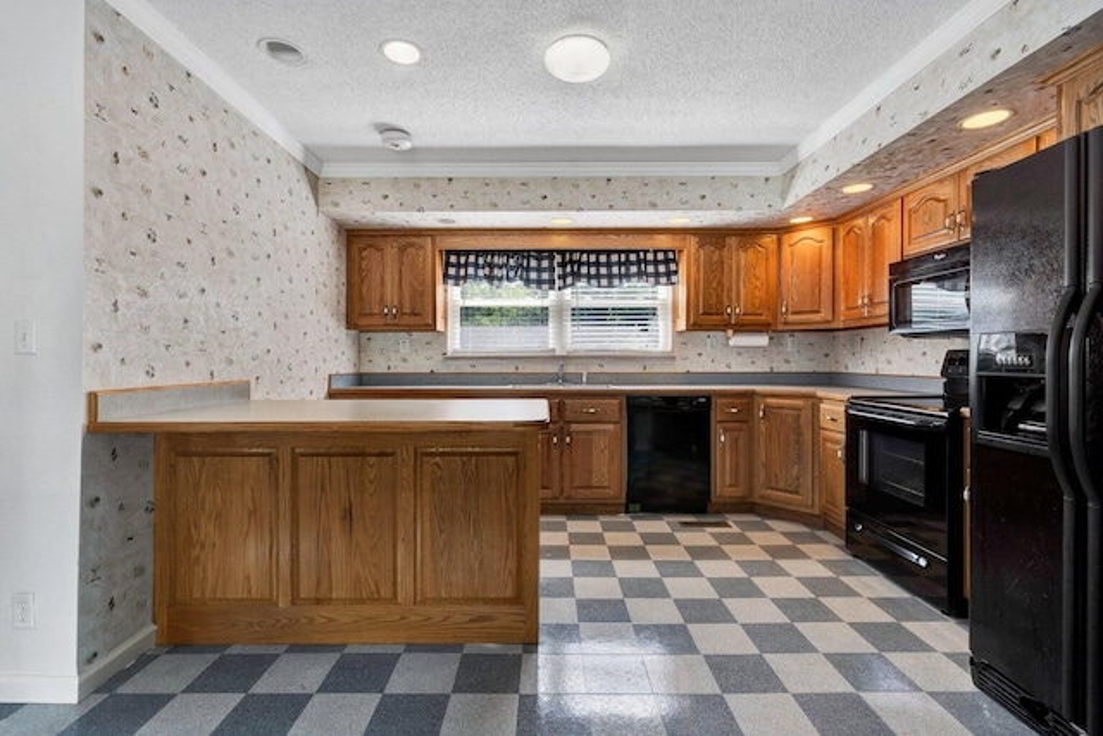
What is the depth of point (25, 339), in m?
1.886
